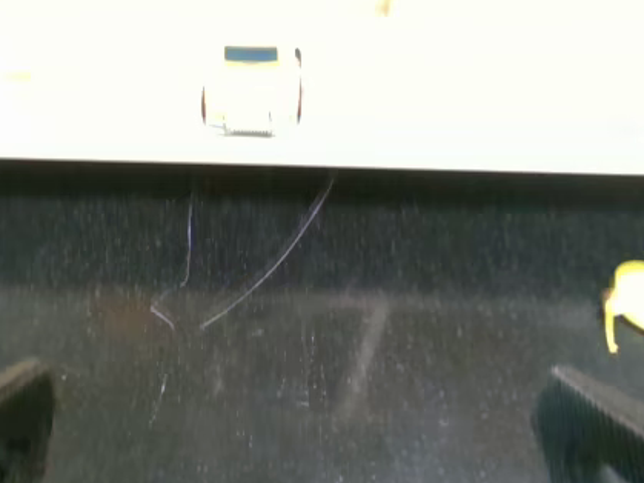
Question: Estimate the camera's range to the yellow-grey truck seen at <254, 88>. Measure in mm. Reply in plain English.
Answer: Maybe 290 millimeters.

Question: Tell me the distance from the viewpoint to the point at <139, 242>. Measure in mm. Reply in plain English.
Answer: About 375 millimeters from the camera.

Question: Which has more distance from the camera: the point at <574, 233> or the point at <355, 411>? Reply in plain English.
Answer: The point at <574, 233>, I'd say.

Question: Please tell me the depth of the point at <340, 403> as seen from the camera. Measure in mm. Reply in plain English.
Answer: Maybe 307 millimeters.

Question: What's the distance from my viewpoint to the point at <51, 329>? Measure in mm. Reply in plain English.
Answer: Close to 317 millimeters.

Question: How far away does the point at <243, 93> sit from the point where this was shot? Measure in mm. Reply in plain English.
Answer: Maybe 290 millimeters.

Question: Report the depth value at the point at <100, 369>. Measure in mm. Reply in plain English.
Answer: About 303 millimeters from the camera.

